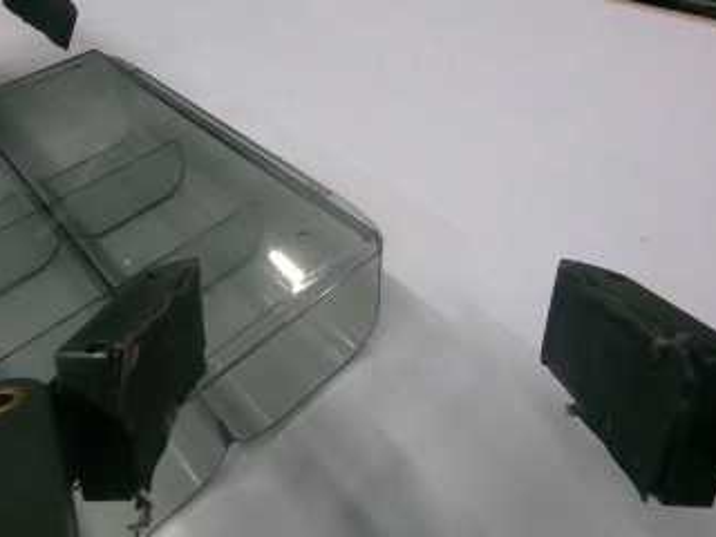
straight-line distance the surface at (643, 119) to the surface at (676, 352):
23 cm
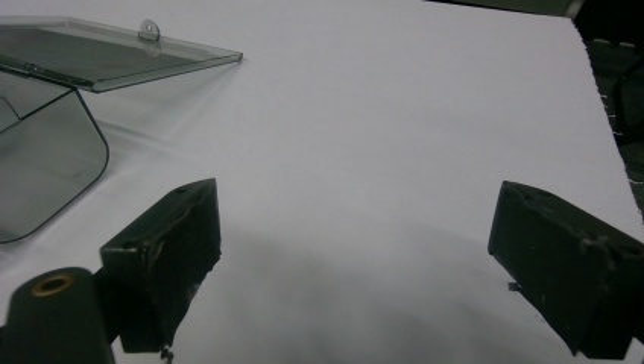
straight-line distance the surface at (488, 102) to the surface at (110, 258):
23 cm
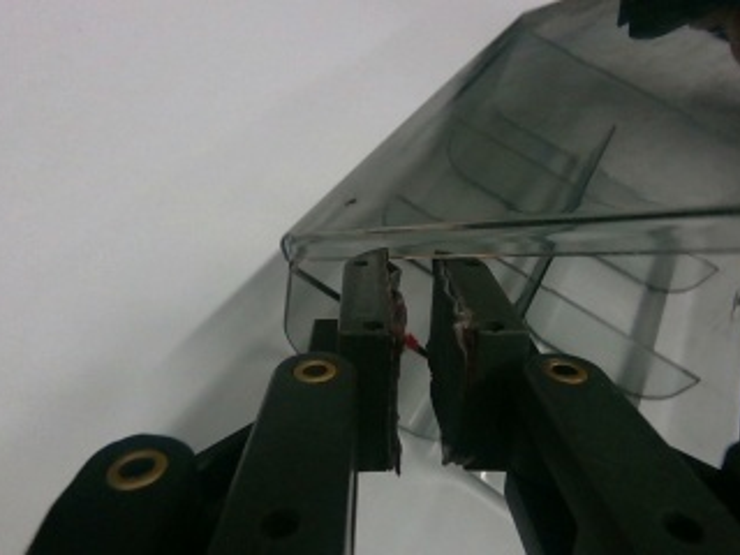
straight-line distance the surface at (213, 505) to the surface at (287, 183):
16 cm
